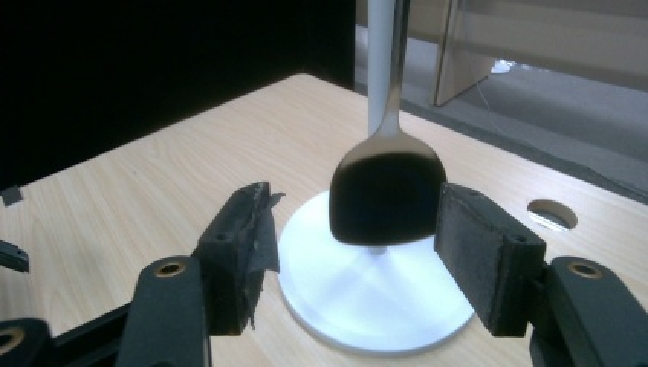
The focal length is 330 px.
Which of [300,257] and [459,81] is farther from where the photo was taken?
[459,81]

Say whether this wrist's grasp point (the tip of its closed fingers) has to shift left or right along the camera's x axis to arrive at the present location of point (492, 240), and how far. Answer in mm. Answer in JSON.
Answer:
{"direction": "right", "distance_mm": 30}

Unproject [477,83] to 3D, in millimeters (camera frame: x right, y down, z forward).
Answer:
(1013, -656, 2173)

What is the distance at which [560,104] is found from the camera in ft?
6.354

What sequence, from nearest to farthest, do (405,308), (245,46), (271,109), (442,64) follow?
(405,308), (271,109), (245,46), (442,64)

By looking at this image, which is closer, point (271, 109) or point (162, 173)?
point (162, 173)

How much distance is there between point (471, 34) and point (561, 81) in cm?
93.9

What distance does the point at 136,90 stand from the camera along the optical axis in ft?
3.273

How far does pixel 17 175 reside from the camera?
86.5 centimetres

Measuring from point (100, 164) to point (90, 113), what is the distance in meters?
0.540

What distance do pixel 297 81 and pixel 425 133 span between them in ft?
1.013

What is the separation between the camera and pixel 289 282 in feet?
1.033

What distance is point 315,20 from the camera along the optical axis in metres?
1.424

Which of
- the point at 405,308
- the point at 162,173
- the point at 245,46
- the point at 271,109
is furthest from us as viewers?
the point at 245,46

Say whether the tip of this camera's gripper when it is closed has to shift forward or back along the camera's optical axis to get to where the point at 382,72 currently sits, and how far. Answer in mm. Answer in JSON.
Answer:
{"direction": "forward", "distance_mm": 93}

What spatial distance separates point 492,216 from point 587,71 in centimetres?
175.8

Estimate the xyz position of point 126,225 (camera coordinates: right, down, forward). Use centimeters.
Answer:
(-24.3, 5.2, 40.6)

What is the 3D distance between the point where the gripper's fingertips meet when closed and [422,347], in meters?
0.212

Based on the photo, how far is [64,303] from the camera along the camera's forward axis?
1.079 ft

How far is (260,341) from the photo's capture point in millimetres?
287

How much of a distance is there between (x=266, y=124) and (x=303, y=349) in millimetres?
384

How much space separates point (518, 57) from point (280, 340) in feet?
5.722

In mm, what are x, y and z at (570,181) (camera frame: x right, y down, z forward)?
(308, -2, 410)

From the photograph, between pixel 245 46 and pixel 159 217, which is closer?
pixel 159 217

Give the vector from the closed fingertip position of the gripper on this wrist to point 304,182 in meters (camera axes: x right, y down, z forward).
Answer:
(-0.033, -0.007, 0.331)

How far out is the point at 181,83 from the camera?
1093 millimetres

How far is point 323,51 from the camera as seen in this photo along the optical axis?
5.006 ft
